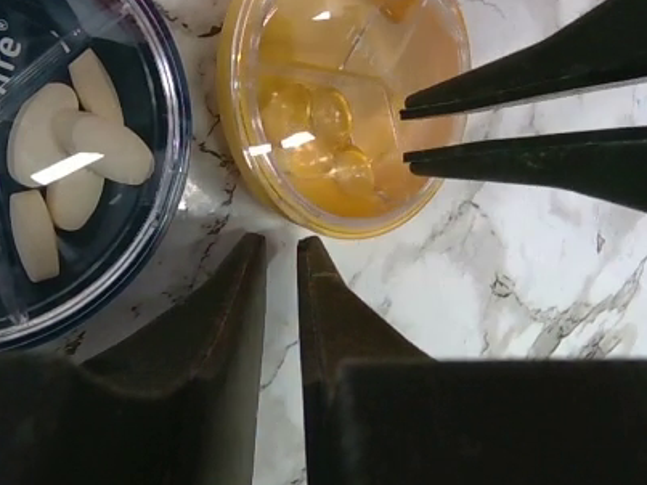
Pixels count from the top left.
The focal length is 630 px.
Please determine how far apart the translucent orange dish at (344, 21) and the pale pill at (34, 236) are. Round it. Approximately 9cm
